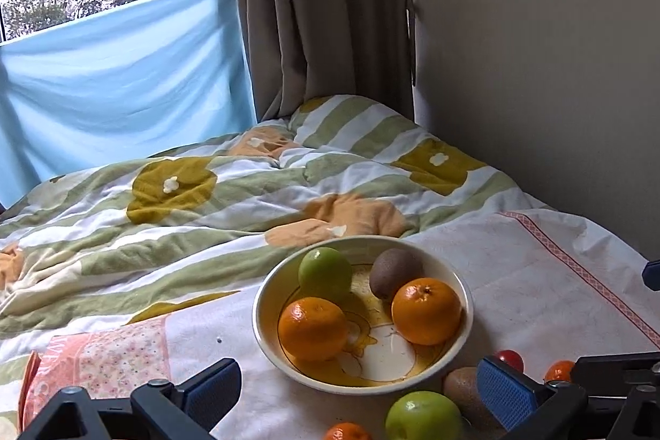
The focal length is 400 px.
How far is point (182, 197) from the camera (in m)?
0.889
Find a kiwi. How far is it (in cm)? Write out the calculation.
Position in the image: (396, 266)
Endpoints: (370, 288), (414, 254)
Span in pixels = √((414 − 370)² + (288 − 254)²) = 56 px
Physical span ≈ 5.6 cm
Distance from the camera = focal length × physical span ÷ span in pixels = 400 × 5.6 ÷ 56 = 40.0 cm
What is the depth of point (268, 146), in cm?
113.2
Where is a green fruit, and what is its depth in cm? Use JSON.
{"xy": [423, 423], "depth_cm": 25.3}
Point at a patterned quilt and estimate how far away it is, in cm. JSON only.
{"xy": [128, 242], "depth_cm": 78.6}
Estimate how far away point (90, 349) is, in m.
0.359
